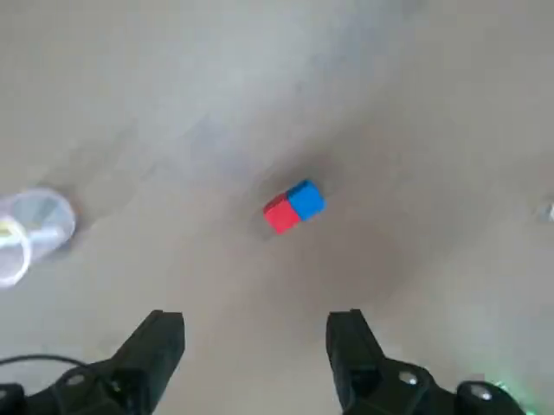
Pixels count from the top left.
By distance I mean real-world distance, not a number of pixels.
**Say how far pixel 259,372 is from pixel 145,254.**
about 259 millimeters

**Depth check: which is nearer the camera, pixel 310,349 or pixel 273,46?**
pixel 273,46

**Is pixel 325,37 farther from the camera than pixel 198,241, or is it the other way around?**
pixel 198,241

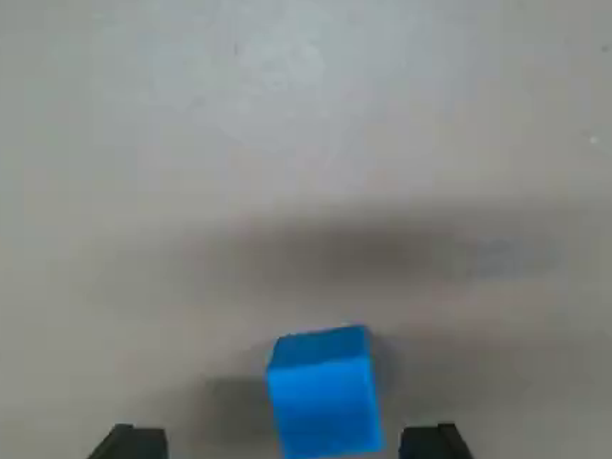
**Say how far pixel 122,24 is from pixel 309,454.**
about 162 millimeters

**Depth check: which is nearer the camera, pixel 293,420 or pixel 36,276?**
pixel 293,420

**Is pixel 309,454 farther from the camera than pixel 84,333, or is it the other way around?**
pixel 84,333

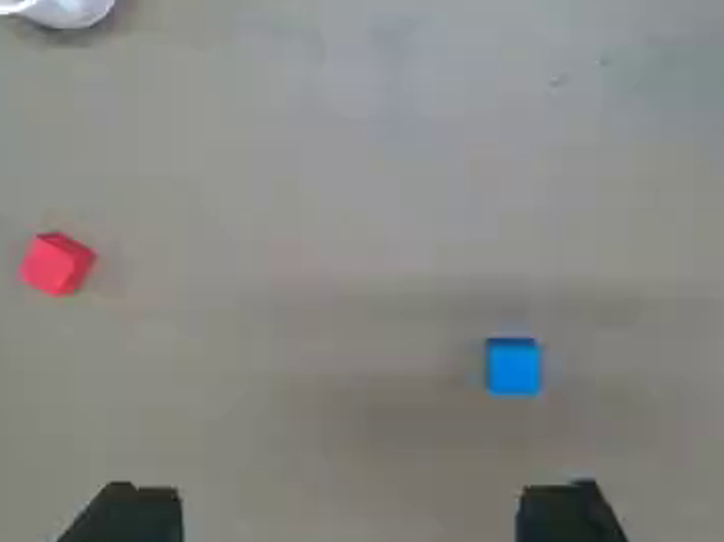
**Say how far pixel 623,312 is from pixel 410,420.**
about 184 millimeters

